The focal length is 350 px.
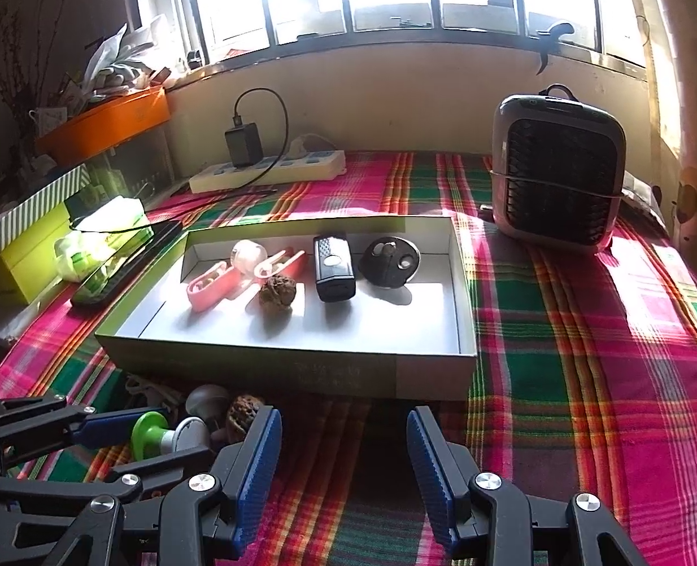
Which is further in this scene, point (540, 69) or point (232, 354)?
point (540, 69)

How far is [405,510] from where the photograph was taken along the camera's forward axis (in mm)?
127

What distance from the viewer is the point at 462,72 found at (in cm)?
46.2

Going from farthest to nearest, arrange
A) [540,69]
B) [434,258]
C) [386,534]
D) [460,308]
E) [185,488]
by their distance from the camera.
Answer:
[540,69]
[434,258]
[460,308]
[386,534]
[185,488]

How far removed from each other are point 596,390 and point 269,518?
19.1 cm

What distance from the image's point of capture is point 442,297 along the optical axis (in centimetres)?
23.7

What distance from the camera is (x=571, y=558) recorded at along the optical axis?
0.148 feet

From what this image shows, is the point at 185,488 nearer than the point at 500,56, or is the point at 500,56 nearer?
the point at 185,488

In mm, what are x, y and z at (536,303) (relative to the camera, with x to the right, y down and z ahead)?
(136, 12, 225)

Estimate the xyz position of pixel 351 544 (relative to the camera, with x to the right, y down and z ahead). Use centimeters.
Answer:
(0.2, 10.9, 11.6)

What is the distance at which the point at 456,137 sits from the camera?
1.735ft

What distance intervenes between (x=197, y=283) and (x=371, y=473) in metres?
0.201

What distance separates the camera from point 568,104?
0.694 ft

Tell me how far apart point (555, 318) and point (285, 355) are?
0.593 ft

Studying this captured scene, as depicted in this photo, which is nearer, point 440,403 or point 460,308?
point 440,403

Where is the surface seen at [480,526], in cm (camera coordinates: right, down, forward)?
(3.1, 5.4, 6.0)

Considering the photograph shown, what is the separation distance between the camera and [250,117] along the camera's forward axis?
22.72 inches

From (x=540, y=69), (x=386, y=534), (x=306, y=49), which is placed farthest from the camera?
(x=306, y=49)

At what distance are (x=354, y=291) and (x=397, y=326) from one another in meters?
0.040

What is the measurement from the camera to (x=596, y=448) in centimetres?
13.0

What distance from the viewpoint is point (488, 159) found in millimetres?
506

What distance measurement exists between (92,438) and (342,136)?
0.570 meters

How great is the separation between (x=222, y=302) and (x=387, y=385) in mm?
160
